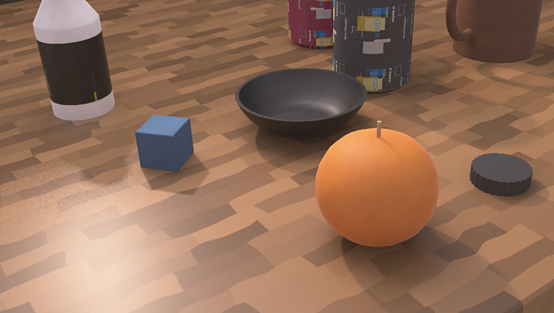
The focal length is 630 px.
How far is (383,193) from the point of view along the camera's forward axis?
13.83 inches

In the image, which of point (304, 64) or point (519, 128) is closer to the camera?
point (519, 128)

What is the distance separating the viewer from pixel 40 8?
0.54 meters

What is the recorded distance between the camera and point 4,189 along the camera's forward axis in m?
0.47

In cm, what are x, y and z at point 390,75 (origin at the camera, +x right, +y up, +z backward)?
(10.4, 7.5, -58.1)

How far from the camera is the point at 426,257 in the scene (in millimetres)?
381

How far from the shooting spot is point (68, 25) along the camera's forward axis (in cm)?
52.7

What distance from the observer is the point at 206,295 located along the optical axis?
0.36m

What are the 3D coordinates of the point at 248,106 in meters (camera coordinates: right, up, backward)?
(-0.024, 0.042, -0.537)

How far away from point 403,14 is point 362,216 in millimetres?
264

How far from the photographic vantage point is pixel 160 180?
470mm

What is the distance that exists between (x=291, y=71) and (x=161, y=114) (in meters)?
0.12

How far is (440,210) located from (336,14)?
232 mm

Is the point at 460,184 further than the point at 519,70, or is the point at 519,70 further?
the point at 519,70

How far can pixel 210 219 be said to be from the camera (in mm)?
424

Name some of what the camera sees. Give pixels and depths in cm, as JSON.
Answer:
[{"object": "bowl", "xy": [301, 101], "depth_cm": 56.8}, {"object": "cap", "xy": [500, 174], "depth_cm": 43.8}, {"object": "block", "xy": [164, 143], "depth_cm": 47.0}]

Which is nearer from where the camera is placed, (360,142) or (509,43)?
(360,142)

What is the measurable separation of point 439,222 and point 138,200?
8.16 inches
